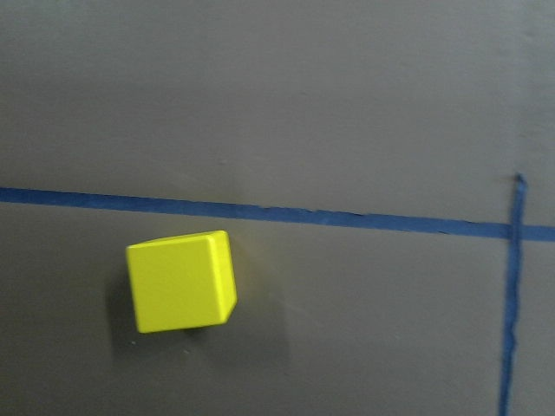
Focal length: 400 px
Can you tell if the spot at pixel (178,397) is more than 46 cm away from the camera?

no

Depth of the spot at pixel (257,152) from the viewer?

26.9 cm

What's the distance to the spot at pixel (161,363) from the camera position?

27.1 cm

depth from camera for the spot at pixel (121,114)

27.2 cm

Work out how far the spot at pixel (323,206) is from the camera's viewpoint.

26.7 cm

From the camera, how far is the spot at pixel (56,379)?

27.3 cm

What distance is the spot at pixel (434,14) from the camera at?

26.5 cm

